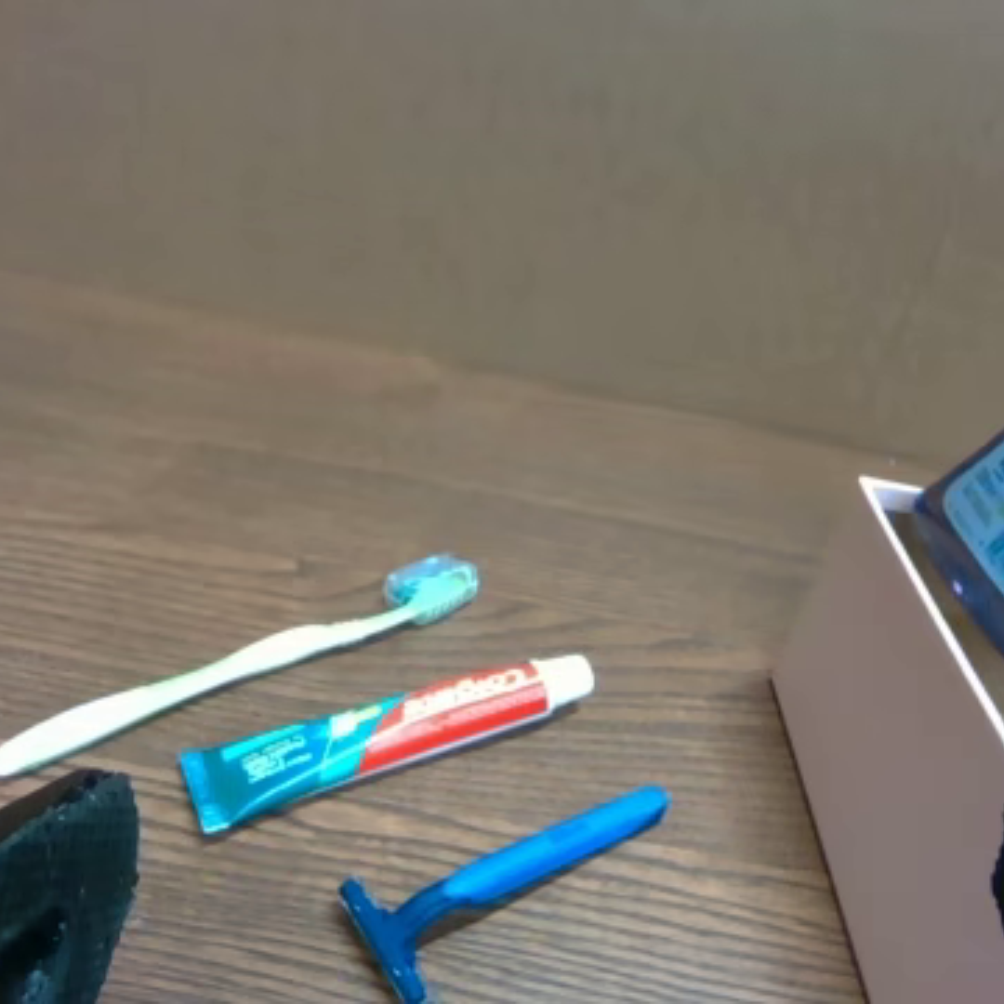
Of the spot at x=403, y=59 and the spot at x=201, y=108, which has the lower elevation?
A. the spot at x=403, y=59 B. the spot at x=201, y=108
B

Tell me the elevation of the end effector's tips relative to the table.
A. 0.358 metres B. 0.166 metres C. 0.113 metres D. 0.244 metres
B

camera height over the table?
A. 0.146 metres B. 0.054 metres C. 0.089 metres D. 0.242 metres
D

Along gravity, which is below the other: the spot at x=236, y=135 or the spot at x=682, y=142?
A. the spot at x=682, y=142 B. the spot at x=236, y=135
B

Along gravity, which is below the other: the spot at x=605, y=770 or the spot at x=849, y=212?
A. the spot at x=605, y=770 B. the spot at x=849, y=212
A

